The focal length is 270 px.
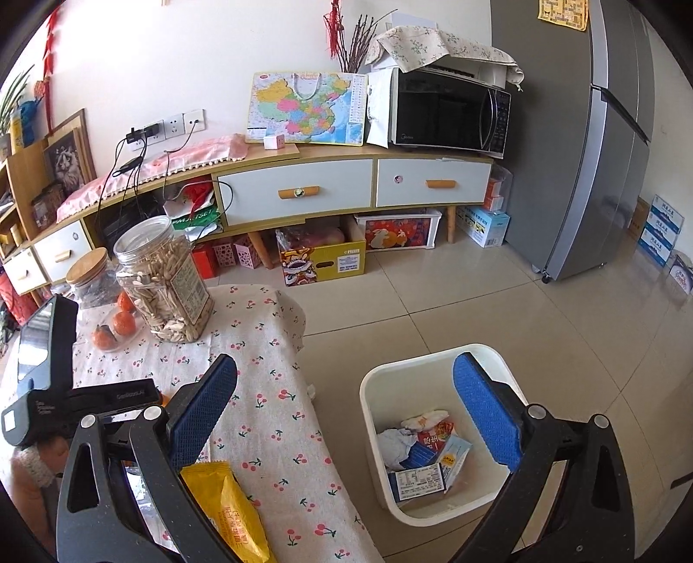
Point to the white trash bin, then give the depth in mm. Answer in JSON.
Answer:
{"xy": [373, 390], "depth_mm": 349}

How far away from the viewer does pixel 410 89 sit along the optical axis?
1.950ft

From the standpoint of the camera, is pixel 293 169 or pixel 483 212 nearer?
pixel 293 169

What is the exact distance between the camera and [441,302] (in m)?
0.825

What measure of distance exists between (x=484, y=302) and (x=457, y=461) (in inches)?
22.80

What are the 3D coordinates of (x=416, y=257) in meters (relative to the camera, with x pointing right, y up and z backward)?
(0.268, 0.097, -1.012)

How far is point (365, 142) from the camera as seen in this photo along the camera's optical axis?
85.6 centimetres

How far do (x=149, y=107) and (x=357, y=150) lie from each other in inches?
33.02

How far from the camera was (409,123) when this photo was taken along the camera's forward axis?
2.178 ft

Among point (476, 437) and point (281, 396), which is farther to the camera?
point (476, 437)

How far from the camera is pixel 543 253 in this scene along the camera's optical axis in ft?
2.847

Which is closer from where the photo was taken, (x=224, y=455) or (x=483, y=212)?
(x=224, y=455)

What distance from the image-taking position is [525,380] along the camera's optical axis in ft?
1.915

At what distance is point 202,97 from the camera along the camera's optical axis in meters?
0.701

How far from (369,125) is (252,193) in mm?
456

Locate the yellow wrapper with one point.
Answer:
(234,511)

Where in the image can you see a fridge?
(607, 130)

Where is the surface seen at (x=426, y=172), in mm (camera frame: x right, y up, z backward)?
(270, 375, -824)

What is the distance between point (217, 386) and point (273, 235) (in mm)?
859

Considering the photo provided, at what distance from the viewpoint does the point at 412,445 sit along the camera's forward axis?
419mm
